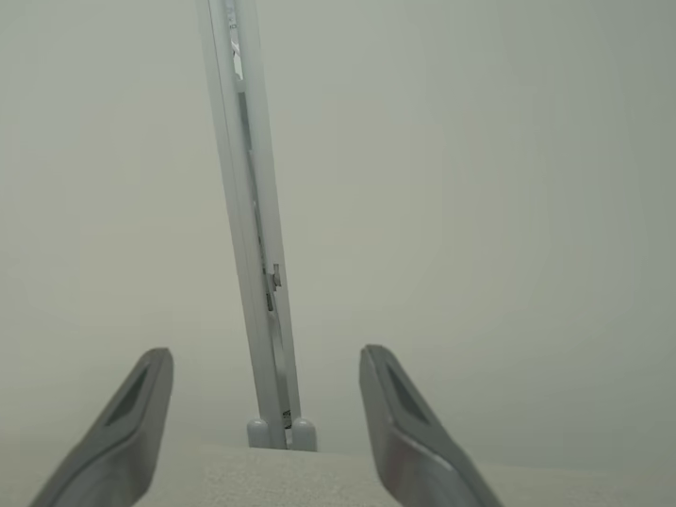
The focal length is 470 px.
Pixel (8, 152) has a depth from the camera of 70.3cm.
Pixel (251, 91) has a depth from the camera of 63.6cm.
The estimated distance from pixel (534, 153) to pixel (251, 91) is 35.2cm.
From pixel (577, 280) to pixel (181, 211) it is 52.7cm.
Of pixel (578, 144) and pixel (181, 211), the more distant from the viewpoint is pixel (181, 211).
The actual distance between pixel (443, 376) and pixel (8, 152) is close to 75.8cm.
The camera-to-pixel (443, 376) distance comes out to 66.2cm.
